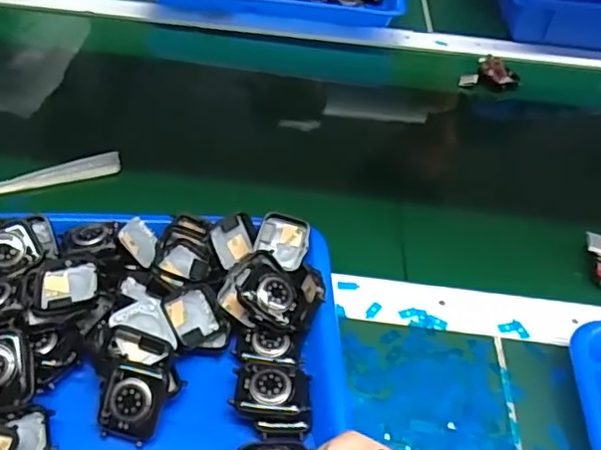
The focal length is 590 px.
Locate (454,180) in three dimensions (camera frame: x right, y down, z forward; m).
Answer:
(0.482, -0.139, 1.887)

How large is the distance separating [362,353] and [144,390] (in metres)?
0.150

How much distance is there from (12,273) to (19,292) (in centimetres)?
2.4

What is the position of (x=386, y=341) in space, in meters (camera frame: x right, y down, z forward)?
(0.060, 0.083, 0.423)

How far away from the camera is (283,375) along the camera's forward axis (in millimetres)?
368

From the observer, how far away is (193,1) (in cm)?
74.6

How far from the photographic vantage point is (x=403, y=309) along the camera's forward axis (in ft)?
1.454

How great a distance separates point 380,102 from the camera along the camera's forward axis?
107.1 centimetres

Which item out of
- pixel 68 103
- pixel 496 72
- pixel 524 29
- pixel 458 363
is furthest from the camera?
pixel 68 103

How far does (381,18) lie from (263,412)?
1.779 feet

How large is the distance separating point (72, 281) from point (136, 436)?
0.114m

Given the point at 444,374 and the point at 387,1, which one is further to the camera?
the point at 387,1

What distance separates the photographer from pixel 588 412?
1.217 feet

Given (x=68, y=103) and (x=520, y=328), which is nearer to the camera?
(x=520, y=328)

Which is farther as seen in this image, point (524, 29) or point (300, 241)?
point (524, 29)

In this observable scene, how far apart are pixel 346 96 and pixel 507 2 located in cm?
34.7

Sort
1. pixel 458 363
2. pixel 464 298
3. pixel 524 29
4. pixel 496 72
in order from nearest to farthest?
pixel 458 363 → pixel 464 298 → pixel 496 72 → pixel 524 29

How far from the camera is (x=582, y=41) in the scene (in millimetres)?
763

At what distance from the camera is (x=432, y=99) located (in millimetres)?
1051

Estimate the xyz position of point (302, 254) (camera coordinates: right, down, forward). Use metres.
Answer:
(0.001, 0.022, 0.439)

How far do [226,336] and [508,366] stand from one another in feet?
0.642

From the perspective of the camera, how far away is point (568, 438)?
0.382m

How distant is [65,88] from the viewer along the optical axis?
2.530 metres
